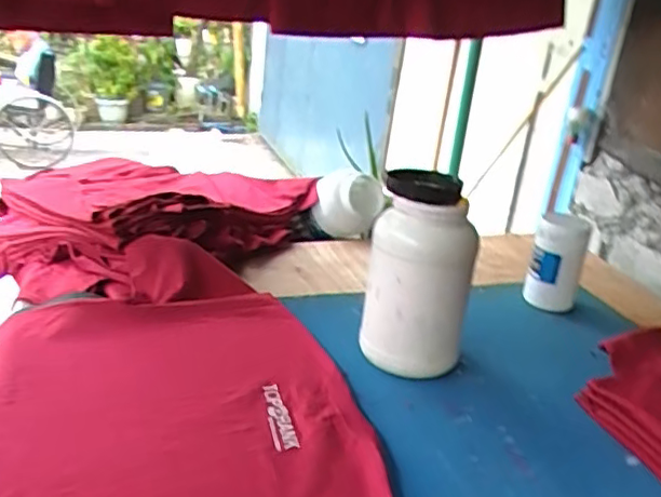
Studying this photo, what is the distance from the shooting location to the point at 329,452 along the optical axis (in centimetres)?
73.9

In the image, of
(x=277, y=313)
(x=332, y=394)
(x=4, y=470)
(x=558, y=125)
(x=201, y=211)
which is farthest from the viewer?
(x=558, y=125)

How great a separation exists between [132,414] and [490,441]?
0.451 m

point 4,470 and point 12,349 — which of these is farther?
point 12,349

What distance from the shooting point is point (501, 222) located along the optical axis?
7.416ft

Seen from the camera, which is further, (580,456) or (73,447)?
(580,456)

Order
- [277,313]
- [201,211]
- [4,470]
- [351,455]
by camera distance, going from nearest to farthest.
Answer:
[4,470], [351,455], [277,313], [201,211]

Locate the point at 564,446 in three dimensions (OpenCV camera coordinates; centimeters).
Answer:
(30.1, 25.5, 80.5)

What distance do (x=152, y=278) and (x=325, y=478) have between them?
0.517m

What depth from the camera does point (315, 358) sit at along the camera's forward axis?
91.0 cm

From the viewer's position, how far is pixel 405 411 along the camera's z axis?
0.812 metres

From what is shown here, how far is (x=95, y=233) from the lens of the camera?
1111 millimetres

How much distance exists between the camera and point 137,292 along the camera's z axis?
41.36 inches

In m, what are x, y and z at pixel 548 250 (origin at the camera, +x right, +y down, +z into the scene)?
(0.403, 0.003, 1.156)

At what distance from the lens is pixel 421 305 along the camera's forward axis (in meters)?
0.875

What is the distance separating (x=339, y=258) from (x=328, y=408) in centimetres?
56.7

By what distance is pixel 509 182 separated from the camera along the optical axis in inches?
86.80

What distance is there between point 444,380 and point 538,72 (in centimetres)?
150.0

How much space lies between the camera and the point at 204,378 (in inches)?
33.53

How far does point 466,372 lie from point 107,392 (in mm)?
504

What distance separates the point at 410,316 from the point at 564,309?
1.470 ft

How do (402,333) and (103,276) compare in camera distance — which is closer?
(402,333)

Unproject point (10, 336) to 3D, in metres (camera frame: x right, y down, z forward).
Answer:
(-0.467, 0.128, 0.911)
